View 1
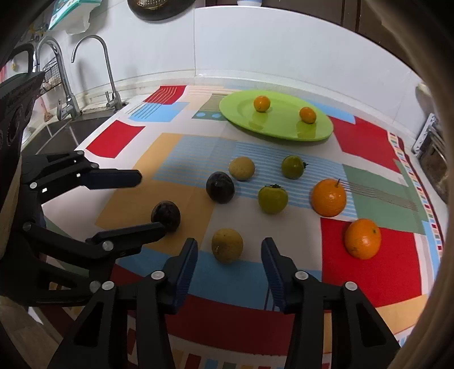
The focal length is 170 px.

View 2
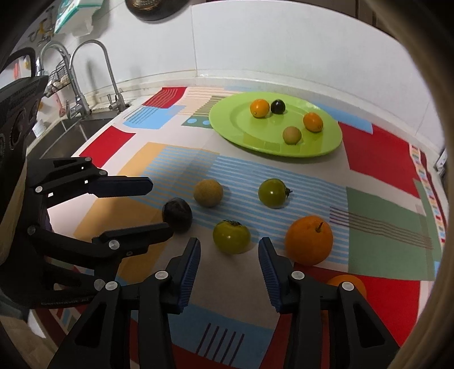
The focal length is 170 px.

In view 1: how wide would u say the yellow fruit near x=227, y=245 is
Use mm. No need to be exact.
24
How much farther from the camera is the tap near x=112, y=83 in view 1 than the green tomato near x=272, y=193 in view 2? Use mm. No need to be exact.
170
